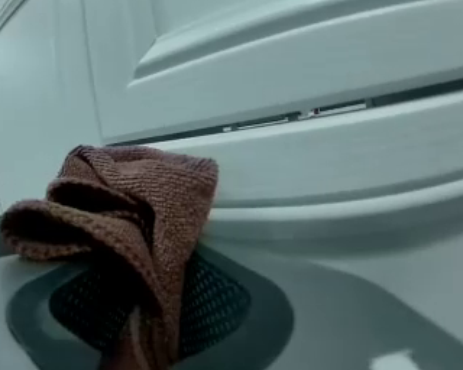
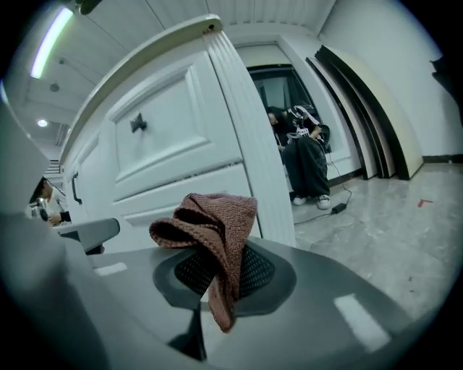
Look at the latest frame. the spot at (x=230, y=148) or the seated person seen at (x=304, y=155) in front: the spot at (x=230, y=148)
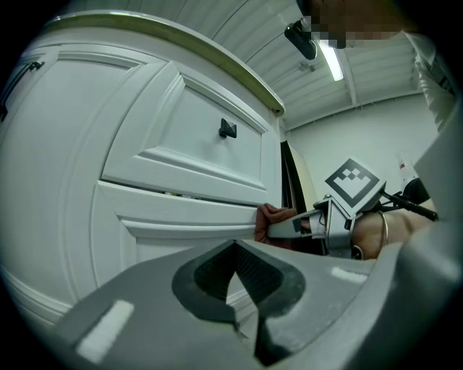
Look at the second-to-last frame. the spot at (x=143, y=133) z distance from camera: 0.158m
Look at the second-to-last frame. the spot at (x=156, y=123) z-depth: 0.154m
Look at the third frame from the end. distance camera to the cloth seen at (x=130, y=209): 0.087m
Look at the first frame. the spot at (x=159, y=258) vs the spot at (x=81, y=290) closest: the spot at (x=81, y=290)
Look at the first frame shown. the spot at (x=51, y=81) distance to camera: 0.118m
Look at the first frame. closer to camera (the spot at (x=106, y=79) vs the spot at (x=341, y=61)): the spot at (x=341, y=61)
